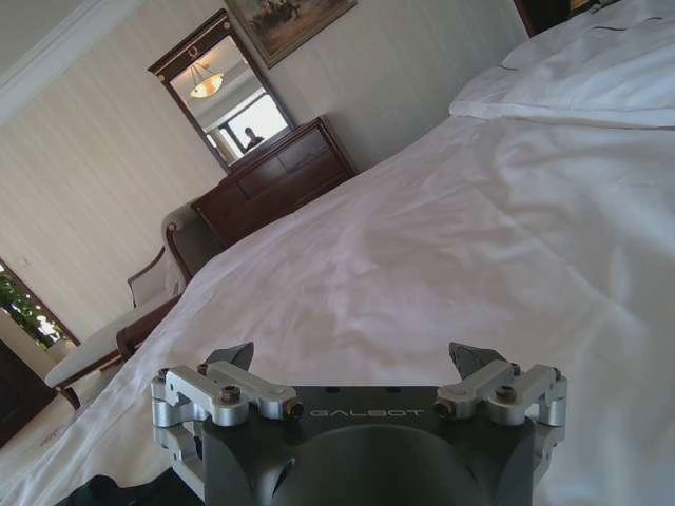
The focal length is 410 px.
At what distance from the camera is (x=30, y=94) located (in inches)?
129.60

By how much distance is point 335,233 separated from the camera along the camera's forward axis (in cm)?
86.3

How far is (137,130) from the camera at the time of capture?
3370 millimetres

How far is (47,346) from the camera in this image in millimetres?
4783

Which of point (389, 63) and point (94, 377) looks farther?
point (94, 377)

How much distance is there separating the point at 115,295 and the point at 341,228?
371.5cm

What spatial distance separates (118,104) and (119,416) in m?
3.342

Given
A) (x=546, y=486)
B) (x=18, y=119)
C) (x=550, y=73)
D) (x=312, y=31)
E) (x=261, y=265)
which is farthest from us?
(x=18, y=119)

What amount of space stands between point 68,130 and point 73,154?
0.648ft

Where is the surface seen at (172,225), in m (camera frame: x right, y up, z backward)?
(-1.108, 0.219, -2.858)

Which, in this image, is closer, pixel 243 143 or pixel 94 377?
pixel 243 143

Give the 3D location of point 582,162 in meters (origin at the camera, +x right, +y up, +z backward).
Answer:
(0.296, 0.111, -0.484)

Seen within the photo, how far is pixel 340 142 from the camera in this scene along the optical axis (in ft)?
10.880

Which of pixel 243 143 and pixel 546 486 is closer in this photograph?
pixel 546 486

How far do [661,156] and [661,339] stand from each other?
9.52 inches

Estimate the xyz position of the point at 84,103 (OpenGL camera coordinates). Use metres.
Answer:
(-2.005, 1.241, -3.319)

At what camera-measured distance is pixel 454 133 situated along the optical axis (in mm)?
1077

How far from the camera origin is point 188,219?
299.9 centimetres

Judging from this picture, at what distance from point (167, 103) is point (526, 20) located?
2.746 m

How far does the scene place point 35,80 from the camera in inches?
126.75

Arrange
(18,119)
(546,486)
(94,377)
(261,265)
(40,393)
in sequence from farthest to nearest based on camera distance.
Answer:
(40,393)
(94,377)
(18,119)
(261,265)
(546,486)

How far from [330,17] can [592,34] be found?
8.834 feet

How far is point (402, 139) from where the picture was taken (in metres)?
3.281
